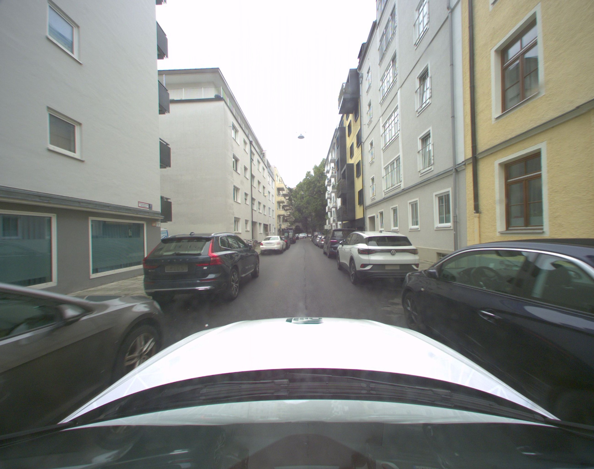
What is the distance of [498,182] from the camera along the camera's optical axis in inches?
258

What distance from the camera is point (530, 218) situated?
229 inches

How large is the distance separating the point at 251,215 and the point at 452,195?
20547 millimetres

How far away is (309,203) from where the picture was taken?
5676 cm

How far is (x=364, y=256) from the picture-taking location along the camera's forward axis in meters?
6.12

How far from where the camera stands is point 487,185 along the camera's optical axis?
6893 mm

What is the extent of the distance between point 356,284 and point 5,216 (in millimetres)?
8226

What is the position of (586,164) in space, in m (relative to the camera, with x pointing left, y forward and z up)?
(-5.80, 4.52, 1.39)

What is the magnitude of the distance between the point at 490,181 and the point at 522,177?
86cm

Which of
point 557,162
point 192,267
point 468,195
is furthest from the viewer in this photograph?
point 468,195

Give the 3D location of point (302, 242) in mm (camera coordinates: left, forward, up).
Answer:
(-194, 39537, -1688)

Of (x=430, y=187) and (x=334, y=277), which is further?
(x=430, y=187)

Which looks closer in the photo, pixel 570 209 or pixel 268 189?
pixel 570 209

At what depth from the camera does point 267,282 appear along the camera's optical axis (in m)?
7.28

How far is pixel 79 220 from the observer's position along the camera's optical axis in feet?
20.3

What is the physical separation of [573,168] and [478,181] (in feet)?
8.37

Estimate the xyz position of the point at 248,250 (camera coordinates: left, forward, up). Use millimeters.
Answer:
(1734, 7266, -547)

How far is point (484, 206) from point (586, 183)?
2.55 metres

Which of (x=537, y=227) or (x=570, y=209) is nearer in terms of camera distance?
(x=570, y=209)

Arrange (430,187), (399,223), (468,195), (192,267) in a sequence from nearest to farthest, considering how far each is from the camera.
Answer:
(192,267) < (468,195) < (430,187) < (399,223)

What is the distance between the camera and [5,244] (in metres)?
4.77

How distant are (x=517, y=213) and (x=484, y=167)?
166cm

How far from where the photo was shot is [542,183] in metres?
5.32
